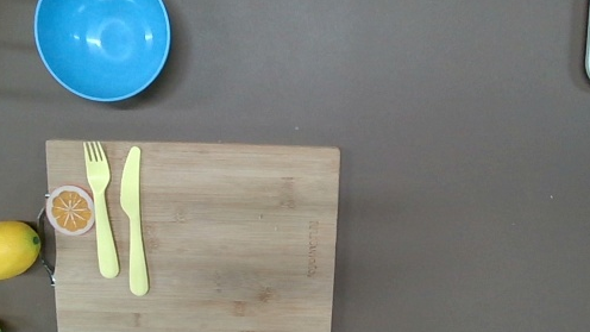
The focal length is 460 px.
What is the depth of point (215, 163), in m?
0.52
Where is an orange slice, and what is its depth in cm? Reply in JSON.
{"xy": [71, 208], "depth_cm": 52.8}
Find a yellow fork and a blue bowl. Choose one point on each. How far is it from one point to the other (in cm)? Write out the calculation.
Yellow fork: at (102, 208), depth ~ 52.6 cm
Blue bowl: at (102, 27), depth ~ 49.7 cm
Offset across the image ~ 19.7 cm
Depth offset = 52.6 - 49.7 = 2.9 cm
Straight-line distance = sqrt(offset across the image**2 + depth offset**2) = sqrt(19.7**2 + 2.9**2) = 19.9 cm
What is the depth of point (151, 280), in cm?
54.8
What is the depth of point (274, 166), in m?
0.52
